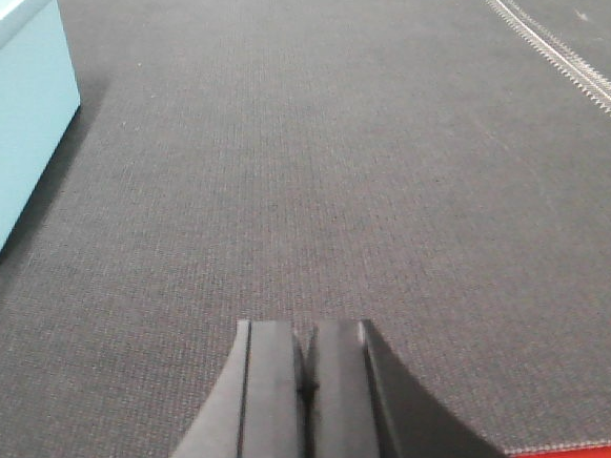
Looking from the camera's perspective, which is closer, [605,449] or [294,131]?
[605,449]

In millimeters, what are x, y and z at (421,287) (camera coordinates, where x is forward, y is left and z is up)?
(264, -58, -30)

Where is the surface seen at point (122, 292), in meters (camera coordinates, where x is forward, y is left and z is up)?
(0.264, 0.092, -0.032)

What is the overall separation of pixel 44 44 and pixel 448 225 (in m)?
0.289

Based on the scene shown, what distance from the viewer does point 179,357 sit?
23.4cm

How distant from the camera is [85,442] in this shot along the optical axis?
0.676 ft

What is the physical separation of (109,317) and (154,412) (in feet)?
0.192

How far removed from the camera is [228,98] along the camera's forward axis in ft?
1.403

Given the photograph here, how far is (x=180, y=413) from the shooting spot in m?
0.214

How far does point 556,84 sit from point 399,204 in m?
0.212

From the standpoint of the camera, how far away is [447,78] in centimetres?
44.4

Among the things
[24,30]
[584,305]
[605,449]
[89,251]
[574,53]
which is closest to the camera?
[605,449]

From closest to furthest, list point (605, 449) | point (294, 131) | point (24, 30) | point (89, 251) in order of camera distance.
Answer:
point (605, 449), point (89, 251), point (24, 30), point (294, 131)

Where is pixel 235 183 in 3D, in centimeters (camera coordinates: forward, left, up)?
(33.3, 4.6, 2.9)

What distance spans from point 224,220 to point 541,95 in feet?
0.909

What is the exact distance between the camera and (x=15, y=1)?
0.311 metres

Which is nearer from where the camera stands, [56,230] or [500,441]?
[500,441]

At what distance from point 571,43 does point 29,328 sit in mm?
499

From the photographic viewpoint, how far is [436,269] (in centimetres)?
27.3

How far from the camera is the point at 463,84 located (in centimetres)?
43.4

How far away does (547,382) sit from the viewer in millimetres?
223

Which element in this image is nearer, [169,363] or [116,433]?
[116,433]

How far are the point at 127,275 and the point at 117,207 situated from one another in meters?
0.062
